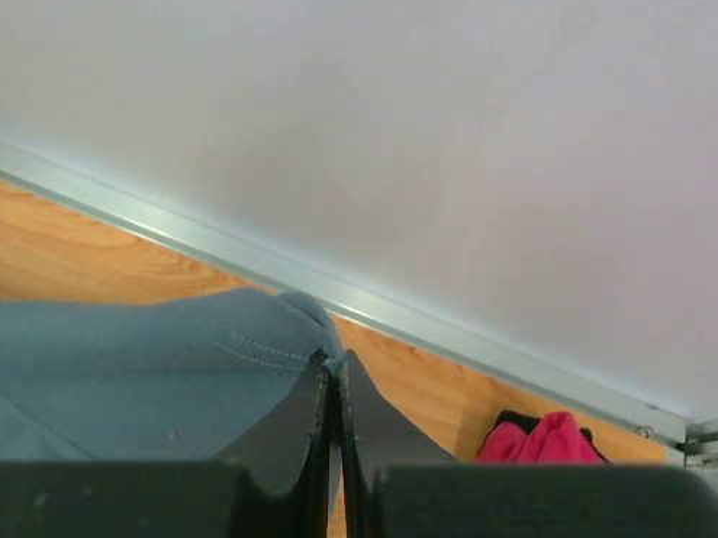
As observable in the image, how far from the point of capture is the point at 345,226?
39.2 centimetres

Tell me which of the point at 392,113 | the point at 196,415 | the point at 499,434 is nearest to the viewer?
the point at 392,113

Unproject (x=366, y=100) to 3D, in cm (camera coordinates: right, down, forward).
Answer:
(0.3, -8.4, 28.4)

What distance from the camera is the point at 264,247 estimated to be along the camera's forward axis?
447 millimetres

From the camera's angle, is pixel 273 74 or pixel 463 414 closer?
pixel 273 74

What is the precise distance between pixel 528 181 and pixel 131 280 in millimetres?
280

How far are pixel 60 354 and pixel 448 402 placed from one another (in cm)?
27.2

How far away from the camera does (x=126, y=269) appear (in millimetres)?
406

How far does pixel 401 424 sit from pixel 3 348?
32.8cm

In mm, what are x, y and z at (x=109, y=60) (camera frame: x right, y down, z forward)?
(-139, -117, 312)

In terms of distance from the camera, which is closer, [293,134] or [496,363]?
[293,134]

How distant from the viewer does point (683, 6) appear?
0.204 metres

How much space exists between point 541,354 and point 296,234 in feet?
0.747

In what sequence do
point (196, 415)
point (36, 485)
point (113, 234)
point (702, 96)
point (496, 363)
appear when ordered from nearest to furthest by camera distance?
1. point (36, 485)
2. point (702, 96)
3. point (196, 415)
4. point (113, 234)
5. point (496, 363)

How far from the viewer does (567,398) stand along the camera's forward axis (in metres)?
0.468

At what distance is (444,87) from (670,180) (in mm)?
117

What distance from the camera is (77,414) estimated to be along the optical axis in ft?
1.076

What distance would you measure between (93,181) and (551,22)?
13.95 inches

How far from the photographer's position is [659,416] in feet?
1.602

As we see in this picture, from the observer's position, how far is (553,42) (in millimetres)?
229

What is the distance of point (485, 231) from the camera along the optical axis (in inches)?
13.72

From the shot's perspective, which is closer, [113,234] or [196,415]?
[196,415]

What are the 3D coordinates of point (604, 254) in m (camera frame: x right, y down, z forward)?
(0.144, -0.008, 0.335)
